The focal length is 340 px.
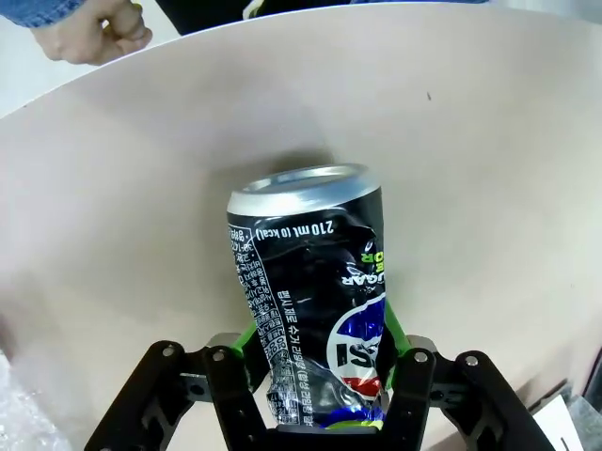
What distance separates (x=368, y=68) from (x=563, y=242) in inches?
7.34

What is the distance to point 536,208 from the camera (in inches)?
6.85

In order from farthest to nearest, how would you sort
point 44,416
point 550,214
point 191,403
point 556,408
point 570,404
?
1. point 570,404
2. point 556,408
3. point 550,214
4. point 44,416
5. point 191,403

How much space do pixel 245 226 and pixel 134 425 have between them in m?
0.065

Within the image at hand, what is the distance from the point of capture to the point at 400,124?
0.139m

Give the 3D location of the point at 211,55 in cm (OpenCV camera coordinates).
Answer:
(-3.4, -6.6, 11.4)

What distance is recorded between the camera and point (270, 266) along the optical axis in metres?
0.101

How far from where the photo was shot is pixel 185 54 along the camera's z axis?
0.367 ft

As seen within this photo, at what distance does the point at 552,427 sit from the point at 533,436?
22.7 centimetres

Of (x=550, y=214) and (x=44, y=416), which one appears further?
(x=550, y=214)

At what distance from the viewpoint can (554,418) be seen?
195mm

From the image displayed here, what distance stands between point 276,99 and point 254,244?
60mm

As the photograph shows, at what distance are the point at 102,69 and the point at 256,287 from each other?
0.331 ft

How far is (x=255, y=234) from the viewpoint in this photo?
0.099 m

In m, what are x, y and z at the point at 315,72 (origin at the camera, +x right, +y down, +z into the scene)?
(0.006, -0.062, 0.125)

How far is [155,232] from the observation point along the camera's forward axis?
0.422ft

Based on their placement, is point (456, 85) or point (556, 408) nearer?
point (456, 85)

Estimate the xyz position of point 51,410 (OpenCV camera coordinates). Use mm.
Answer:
(-144, 104, 138)

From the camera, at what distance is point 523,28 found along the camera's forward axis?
0.455ft

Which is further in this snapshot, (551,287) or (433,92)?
(551,287)

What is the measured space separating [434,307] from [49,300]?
19.4cm

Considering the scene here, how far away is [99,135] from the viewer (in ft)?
0.369

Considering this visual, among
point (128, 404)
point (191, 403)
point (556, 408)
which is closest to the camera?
point (128, 404)
